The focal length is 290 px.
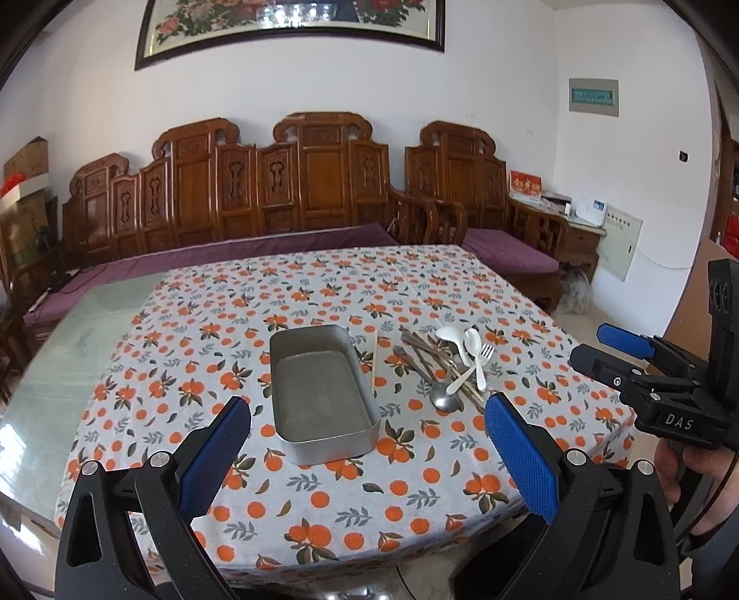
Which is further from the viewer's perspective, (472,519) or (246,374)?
(246,374)

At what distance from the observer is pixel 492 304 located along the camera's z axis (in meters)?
0.65

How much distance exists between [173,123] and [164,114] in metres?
0.09

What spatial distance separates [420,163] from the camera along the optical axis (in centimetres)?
151.2

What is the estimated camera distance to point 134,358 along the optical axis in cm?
42.1

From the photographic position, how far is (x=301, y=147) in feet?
4.39

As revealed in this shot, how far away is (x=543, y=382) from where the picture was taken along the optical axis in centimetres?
42.3

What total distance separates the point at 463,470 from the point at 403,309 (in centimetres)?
37.1

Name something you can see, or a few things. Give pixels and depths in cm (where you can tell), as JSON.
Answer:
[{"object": "white fork", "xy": [484, 356], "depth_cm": 48.0}, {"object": "metal spoon", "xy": [445, 399], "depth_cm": 39.5}, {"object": "carved wooden sofa", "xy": [274, 194], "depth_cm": 137.3}, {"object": "table", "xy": [99, 326]}, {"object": "empty grey metal tray", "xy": [292, 436]}]

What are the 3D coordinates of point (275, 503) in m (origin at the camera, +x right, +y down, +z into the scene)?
(-0.104, 0.223, 0.248)

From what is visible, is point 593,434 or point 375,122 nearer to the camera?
point 593,434

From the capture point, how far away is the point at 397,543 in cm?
21.9

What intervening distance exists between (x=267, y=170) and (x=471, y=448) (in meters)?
1.49

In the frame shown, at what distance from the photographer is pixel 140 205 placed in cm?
117.2

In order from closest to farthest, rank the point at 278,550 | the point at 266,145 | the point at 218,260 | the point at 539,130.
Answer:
the point at 278,550 → the point at 218,260 → the point at 266,145 → the point at 539,130

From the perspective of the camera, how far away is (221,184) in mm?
1283

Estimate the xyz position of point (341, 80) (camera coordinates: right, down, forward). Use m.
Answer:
(-0.150, -1.206, 1.245)

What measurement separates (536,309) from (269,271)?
71.1 cm
